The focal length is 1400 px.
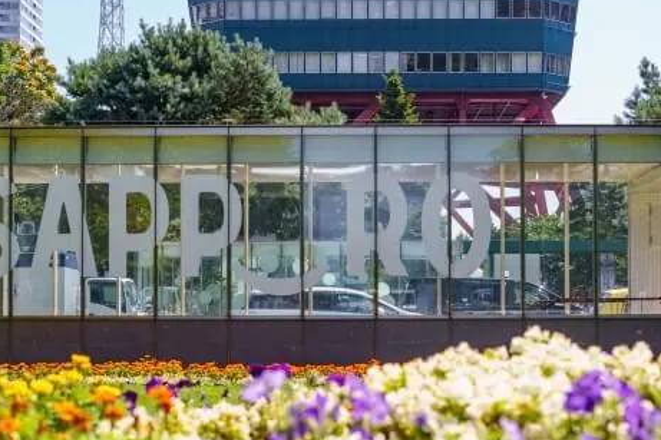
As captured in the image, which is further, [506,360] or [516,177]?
[516,177]

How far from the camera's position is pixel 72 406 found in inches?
303

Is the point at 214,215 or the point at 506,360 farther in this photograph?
the point at 214,215

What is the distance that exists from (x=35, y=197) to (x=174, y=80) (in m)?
25.9

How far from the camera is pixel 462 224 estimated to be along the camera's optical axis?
986 inches

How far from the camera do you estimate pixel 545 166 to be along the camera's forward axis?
1003 inches

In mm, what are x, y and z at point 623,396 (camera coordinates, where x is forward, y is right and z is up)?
(6968, 1462, -881)

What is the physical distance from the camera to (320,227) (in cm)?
2519

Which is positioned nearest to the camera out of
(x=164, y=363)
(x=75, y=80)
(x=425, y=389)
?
(x=425, y=389)

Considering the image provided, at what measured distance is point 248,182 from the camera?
25.4 m

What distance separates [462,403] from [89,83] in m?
45.6

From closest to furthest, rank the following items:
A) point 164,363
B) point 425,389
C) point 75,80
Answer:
1. point 425,389
2. point 164,363
3. point 75,80

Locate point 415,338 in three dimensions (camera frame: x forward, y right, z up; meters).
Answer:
(24.74, 1.49, -2.10)

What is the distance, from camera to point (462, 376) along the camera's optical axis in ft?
26.1

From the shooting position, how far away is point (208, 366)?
23.3 meters

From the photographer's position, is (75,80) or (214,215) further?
(75,80)

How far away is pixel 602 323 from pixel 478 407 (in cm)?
1816

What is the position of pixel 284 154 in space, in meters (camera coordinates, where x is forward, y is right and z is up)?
(25.54, -0.83, 1.20)

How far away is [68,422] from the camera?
7.78 m

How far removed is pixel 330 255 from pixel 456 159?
2.86m

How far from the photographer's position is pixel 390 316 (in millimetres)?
24877

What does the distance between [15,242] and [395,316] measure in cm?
692

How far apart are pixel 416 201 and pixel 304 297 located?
8.67ft
